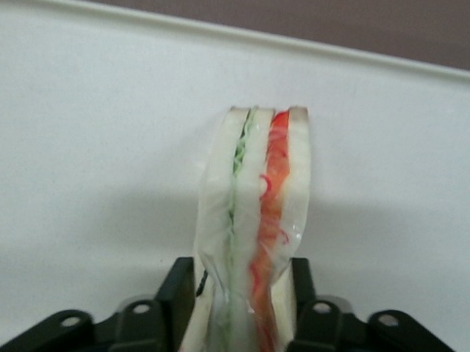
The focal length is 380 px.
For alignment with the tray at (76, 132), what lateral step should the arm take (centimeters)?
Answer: It comes to 9.7cm to the left.
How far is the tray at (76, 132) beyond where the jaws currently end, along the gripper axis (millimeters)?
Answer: 58mm forward.
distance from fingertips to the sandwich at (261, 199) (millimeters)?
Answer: 34mm, roughly.
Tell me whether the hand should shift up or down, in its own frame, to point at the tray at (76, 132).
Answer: It's up in the gripper's frame.
